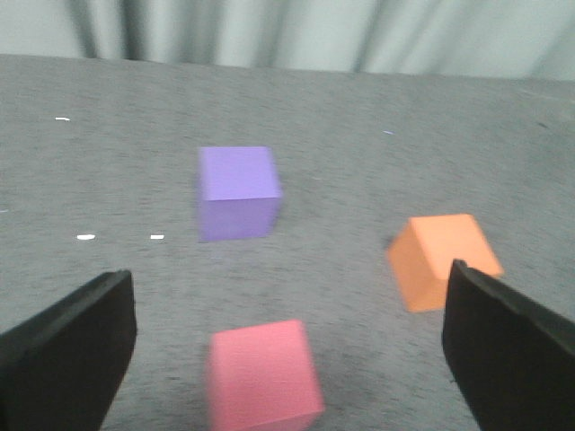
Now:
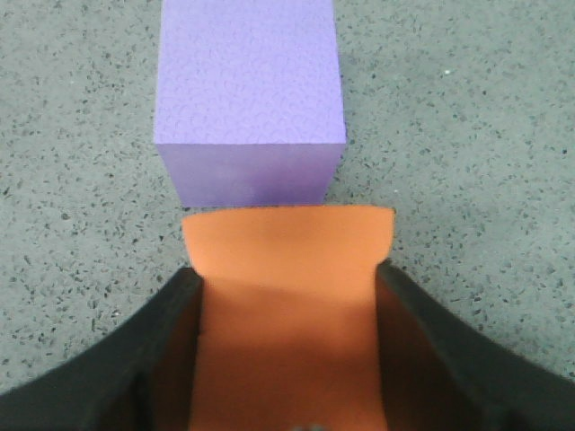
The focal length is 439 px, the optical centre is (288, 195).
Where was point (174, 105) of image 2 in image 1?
[214, 186]
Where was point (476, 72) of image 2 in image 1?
[330, 178]
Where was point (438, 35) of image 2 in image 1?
[311, 162]
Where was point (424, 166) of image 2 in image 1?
[311, 218]
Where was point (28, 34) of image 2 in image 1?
[113, 165]
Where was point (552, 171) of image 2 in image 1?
[366, 217]
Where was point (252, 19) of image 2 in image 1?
[238, 156]
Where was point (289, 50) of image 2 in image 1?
[254, 167]
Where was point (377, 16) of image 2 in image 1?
[282, 155]
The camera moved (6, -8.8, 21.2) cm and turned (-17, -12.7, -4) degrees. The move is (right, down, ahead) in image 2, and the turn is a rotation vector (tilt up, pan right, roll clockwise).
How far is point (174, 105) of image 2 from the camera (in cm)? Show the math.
Same point in image 1: (214, 186)
Lens distortion: small
Without the rotation = (214, 186) rotated by (17, 12.7, 4) degrees = (317, 49)
Disparity in x = 317 − 174 = 143 px
Pixels from centre = 317 − 288 = 29 px
Depth = (focal length × move right − pixels from centre × move ahead) ÷ disparity = (439 × 6 − 29 × 21.2) ÷ 143 = (2634 − 614.8) ÷ 143 = 2019.2 ÷ 143 = 14.1 cm
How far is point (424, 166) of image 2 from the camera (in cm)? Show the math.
Same point in image 1: (311, 218)
Lens distortion: small
Without the rotation = (311, 218) rotated by (17, 12.7, 4) degrees = (417, 89)
Disparity in y = 89 − 166 = -77 px
Pixels from centre = 89 − 195 = -106 px
Depth = (focal length × move down − pixels from centre × move ahead) ÷ disparity = (439 × (-8.8) − (-106) × 21.2) ÷ (-77) = (-3863.2 − (-2247.2)) ÷ (-77) = -1616 ÷ (-77) = 21.0 cm
